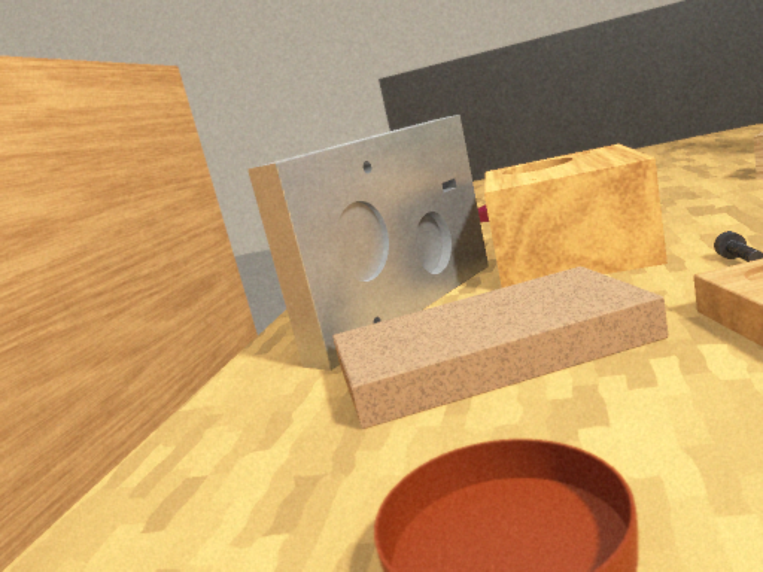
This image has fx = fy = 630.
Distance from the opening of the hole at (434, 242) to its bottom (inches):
0.3 inches
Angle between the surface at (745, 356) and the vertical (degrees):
90°
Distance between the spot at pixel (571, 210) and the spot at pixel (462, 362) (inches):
6.4 inches
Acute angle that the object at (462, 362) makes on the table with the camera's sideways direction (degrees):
11°
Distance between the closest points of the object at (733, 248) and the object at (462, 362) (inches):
3.1 inches
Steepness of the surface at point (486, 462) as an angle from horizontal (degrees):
86°
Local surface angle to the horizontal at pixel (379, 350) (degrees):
0°
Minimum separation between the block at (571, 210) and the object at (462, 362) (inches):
1.7 inches
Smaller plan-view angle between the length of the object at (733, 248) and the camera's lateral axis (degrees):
84°
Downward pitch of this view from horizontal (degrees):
14°
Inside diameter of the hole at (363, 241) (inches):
1.8 inches
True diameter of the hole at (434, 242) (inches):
1.6 inches
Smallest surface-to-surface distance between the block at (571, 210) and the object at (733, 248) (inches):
1.0 inches
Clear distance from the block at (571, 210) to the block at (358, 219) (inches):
0.3 inches
